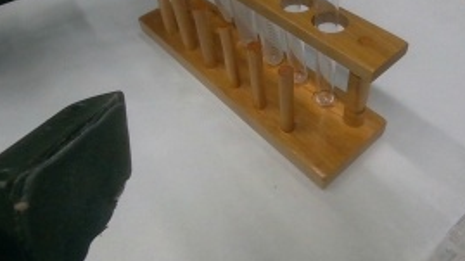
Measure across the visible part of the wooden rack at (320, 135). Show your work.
Real span ≈ 20.9 cm
Edge pixels: (160, 7), (385, 125)
Span in pixels = √((385 - 160)² + (125 - 7)²) = 254 px
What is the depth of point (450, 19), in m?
0.370
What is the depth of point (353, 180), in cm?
25.1
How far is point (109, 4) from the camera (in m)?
0.408
